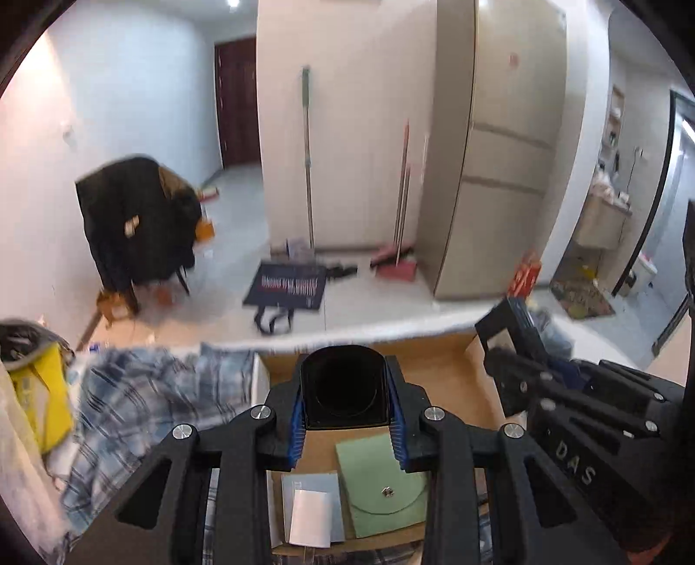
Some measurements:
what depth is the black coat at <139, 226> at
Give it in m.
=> 0.916 metres
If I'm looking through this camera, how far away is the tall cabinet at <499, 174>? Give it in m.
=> 0.969 metres
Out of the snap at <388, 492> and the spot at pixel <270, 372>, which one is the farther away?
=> the spot at pixel <270, 372>
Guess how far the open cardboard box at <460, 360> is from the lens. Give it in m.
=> 0.283 metres
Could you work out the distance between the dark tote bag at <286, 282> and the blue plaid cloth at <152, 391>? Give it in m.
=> 1.310 metres
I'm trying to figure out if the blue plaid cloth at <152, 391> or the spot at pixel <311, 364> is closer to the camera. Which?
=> the spot at pixel <311, 364>
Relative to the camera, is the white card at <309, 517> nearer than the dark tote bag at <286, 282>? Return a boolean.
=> true
